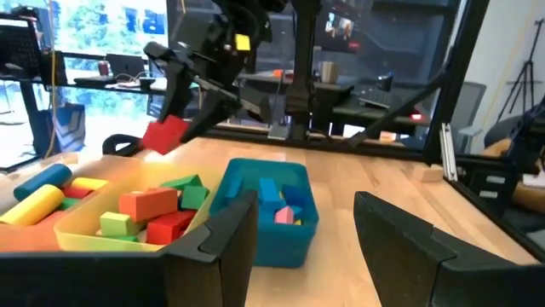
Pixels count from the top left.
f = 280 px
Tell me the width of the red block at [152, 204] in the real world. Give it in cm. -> 3 centimetres or so.
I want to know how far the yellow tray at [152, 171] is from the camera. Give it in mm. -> Its depth is about 422 millimetres.
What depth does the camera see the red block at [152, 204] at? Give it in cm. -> Looks like 32 centimetres.
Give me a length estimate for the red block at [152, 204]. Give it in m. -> around 0.07 metres
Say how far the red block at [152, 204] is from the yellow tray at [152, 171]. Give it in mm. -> My estimate is 111 millimetres.
